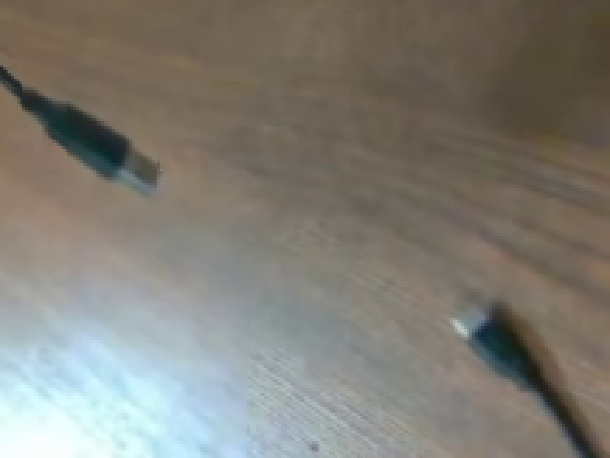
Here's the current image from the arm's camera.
1. From the camera's point of view, which is nearer: the point at (122, 68) or the point at (490, 237)?
a. the point at (122, 68)
b. the point at (490, 237)
b
2. The point at (529, 296) or the point at (189, 40), which one's closer?
a. the point at (189, 40)
b. the point at (529, 296)
b
3. Report the depth value at the point at (37, 341).
a. 16.5 in
b. 27.8 in
c. 46.8 in
a
4. How far away does the point at (80, 450) sit from the point where this was shot?
a. 15.4 in
b. 9.7 in
c. 6.1 in
a
